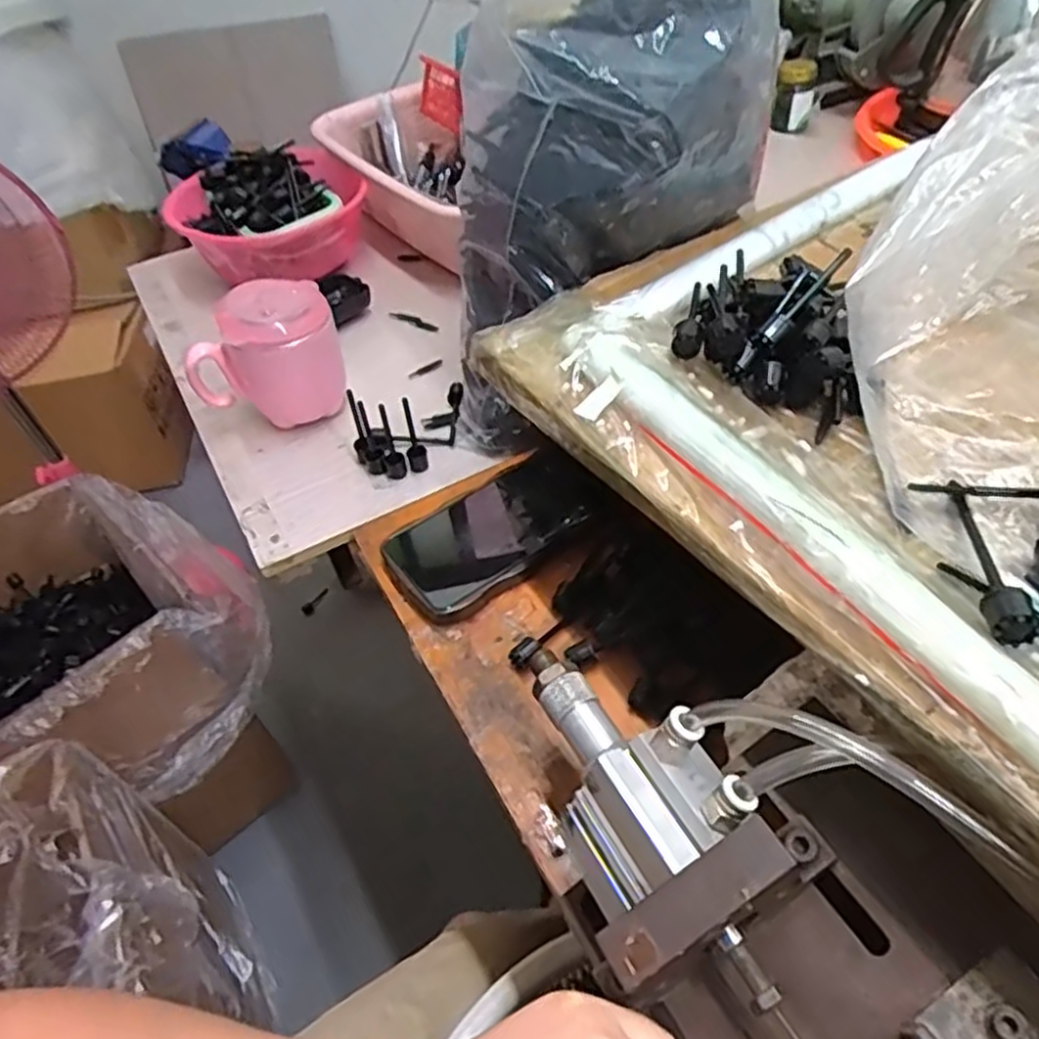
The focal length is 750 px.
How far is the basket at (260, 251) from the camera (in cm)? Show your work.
Opposite edges: (176, 234), (363, 179)
Actual span ~ 18.7 cm
Span in the image = sqrt((363 - 176)**2 + (234 - 179)**2) = 195 px
Distance from the camera = focal length * actual span / span in the image = 750 * 18.7 / 195 = 71.9 cm
